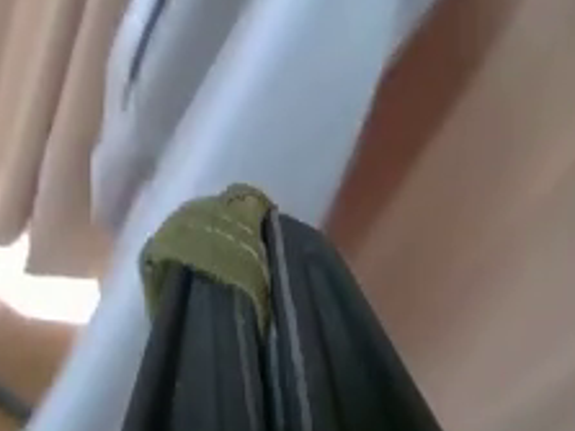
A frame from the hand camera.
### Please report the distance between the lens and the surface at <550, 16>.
Estimated at 67.7 centimetres.

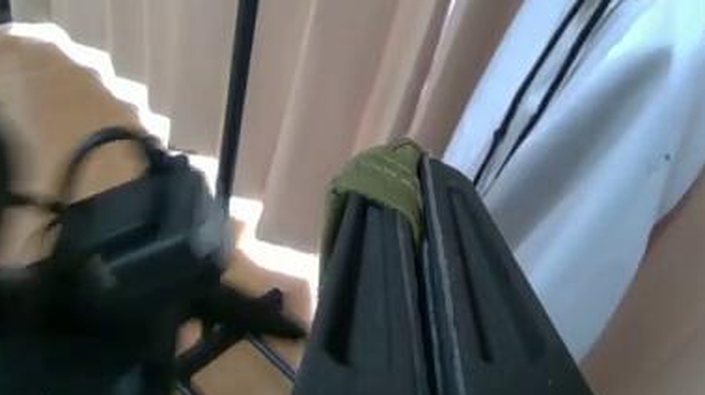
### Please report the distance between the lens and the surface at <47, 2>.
Estimated at 121.8 centimetres.

